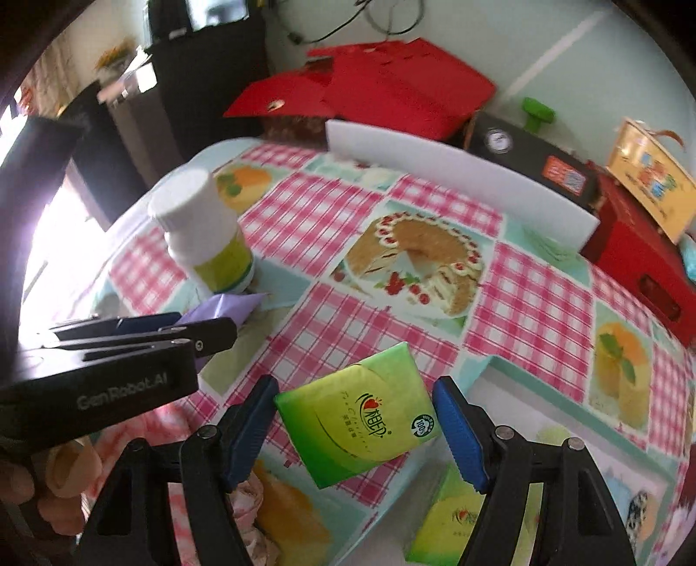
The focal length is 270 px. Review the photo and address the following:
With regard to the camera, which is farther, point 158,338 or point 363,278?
point 363,278

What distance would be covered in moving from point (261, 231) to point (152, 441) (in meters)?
0.21

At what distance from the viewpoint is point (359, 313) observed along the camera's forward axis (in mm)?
194

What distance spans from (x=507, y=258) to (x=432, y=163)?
6.47 inches

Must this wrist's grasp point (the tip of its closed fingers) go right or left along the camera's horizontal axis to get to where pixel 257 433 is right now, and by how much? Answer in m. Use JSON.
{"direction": "left", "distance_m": 0.036}

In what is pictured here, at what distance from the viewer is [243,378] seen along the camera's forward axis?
17.0cm

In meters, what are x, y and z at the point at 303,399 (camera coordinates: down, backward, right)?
(0.037, -0.101, -0.020)

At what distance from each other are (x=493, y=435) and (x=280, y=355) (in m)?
0.14

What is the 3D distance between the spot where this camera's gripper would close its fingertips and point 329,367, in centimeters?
4.7

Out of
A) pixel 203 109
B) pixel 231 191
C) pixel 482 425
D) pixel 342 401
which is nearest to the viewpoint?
pixel 482 425

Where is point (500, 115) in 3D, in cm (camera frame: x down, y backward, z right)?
(-40.1, -38.9, 30.8)

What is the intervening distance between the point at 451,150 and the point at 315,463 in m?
0.34

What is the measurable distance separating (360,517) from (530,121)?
627mm

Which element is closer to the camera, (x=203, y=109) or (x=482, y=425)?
(x=482, y=425)

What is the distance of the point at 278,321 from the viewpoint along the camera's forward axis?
0.634 ft

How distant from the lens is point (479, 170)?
0.869ft

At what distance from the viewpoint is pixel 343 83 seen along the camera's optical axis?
10.93 inches

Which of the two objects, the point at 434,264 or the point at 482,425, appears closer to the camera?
the point at 482,425

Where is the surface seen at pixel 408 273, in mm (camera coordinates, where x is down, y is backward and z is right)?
(-27, -210, 45)

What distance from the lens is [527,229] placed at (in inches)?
9.11

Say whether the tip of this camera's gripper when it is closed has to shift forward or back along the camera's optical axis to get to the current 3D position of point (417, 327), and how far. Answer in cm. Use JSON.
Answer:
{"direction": "forward", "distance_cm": 5.6}

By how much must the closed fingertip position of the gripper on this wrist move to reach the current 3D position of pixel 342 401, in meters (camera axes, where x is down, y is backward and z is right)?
(0.001, 0.028, -0.005)

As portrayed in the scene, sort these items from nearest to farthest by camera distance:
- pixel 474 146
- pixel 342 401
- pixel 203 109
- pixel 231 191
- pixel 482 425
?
pixel 482 425, pixel 342 401, pixel 474 146, pixel 231 191, pixel 203 109

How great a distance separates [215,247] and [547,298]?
26.7 centimetres

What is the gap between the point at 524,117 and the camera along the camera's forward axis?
360 millimetres

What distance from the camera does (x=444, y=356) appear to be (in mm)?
173

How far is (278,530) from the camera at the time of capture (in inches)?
4.54
